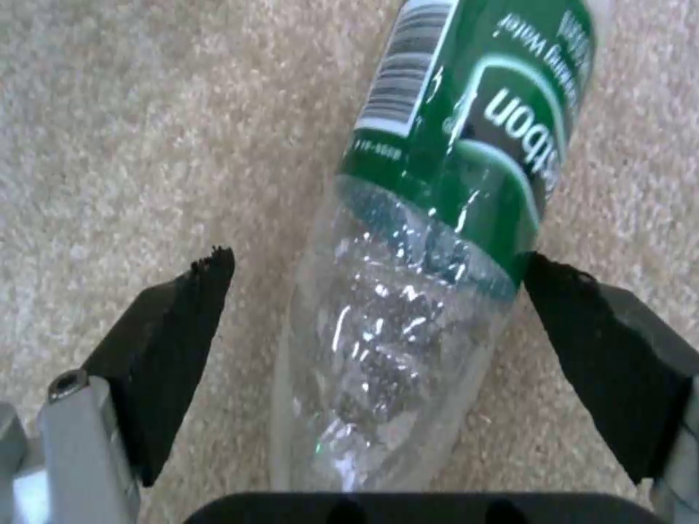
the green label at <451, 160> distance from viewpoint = 3.4 in
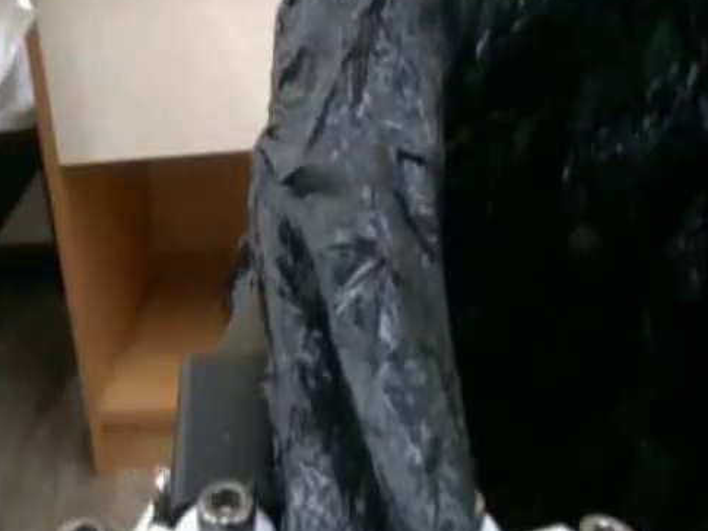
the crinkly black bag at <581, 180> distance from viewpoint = 7.5 in
